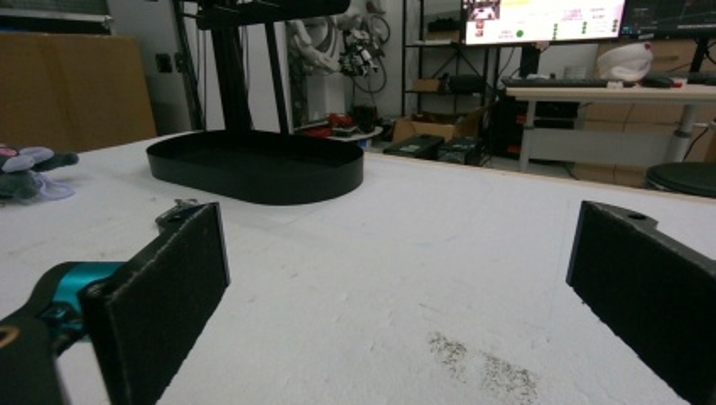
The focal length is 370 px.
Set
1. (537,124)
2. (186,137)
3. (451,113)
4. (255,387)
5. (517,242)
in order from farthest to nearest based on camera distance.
1. (451,113)
2. (537,124)
3. (186,137)
4. (517,242)
5. (255,387)

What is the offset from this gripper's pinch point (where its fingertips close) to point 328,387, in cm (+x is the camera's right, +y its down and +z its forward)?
(-2.1, 7.5, 4.8)

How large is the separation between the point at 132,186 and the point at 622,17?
1702 millimetres

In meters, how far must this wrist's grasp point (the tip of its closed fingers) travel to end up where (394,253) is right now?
0.15

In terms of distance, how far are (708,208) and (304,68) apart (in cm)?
289.7

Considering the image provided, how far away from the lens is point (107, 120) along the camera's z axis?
140.0 cm

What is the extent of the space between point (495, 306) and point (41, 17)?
2099 mm

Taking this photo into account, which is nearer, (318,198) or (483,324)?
(483,324)

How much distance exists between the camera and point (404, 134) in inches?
101.08

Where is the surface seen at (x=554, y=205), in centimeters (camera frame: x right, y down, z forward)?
(18.1, 0.3, 33.6)

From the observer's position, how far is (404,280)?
0.23 metres

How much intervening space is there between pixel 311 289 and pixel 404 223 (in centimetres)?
11.4

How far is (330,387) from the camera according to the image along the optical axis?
160 mm

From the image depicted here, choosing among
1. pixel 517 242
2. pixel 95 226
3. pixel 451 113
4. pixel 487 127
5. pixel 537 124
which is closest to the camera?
pixel 517 242

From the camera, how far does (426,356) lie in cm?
17.4

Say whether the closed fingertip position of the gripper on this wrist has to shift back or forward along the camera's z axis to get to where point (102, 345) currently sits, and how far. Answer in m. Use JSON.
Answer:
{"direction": "back", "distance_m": 0.057}

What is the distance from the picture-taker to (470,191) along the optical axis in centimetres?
37.5

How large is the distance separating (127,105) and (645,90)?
1.87m

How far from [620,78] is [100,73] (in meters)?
1.95

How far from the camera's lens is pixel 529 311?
0.20 meters

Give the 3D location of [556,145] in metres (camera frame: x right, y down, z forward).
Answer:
(0.875, -0.247, 1.606)

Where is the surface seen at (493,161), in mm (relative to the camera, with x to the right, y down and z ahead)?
(977, -293, 2624)

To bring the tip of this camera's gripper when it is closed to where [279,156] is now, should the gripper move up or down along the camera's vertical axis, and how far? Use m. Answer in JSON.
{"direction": "up", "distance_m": 0.071}

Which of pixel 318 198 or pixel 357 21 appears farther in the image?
pixel 357 21

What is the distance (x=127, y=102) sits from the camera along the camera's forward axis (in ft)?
4.80

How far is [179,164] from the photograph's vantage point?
401 mm

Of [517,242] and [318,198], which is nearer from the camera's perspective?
[517,242]
